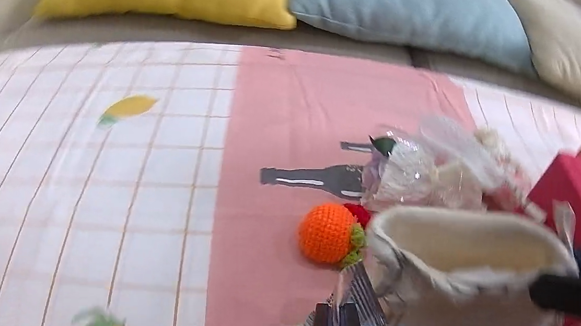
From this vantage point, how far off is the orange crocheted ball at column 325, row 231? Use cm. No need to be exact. 27 centimeters
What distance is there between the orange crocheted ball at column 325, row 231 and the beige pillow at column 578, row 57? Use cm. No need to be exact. 61 centimeters
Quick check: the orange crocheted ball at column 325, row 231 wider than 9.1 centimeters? no
